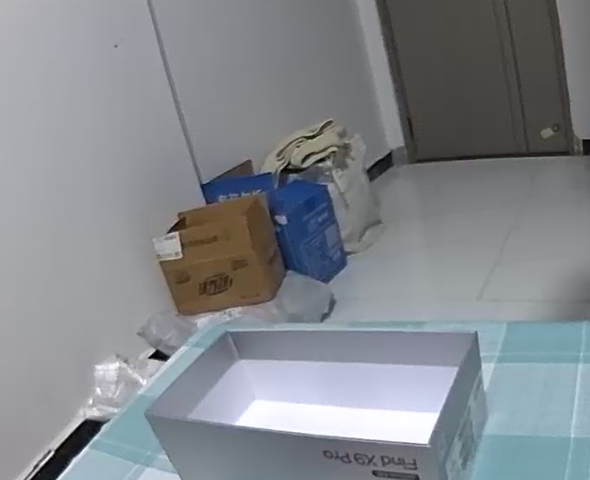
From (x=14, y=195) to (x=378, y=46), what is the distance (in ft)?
6.472

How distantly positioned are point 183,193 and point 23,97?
1.829ft

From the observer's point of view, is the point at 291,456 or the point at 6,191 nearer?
the point at 291,456

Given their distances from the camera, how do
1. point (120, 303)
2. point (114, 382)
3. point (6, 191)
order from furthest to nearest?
point (120, 303) → point (114, 382) → point (6, 191)

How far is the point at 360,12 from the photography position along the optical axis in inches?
97.99

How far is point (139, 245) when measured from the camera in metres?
1.345

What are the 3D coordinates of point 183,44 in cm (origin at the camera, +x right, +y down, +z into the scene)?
(-34.6, -58.5, 149.6)

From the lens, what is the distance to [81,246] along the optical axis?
1191mm

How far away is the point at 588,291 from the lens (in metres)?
1.156

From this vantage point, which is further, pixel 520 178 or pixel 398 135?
pixel 398 135

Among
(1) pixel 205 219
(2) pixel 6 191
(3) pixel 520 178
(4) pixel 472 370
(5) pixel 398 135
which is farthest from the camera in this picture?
(5) pixel 398 135

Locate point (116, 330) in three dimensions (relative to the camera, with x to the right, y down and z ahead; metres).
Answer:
(-0.444, 0.202, 1.256)

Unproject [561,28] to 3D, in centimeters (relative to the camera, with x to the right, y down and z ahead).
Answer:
(112.2, -102.0, 207.5)

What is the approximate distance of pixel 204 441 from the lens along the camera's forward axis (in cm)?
28.4

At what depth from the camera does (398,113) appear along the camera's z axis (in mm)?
2644

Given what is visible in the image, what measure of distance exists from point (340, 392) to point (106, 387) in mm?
946

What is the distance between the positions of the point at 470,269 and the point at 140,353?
0.917 metres

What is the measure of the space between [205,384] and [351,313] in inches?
41.49

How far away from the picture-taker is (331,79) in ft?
7.337

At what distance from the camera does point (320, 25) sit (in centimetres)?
217.6

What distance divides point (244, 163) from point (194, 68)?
1.184 feet

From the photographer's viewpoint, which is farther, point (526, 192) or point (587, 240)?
point (526, 192)

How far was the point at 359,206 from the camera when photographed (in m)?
1.764
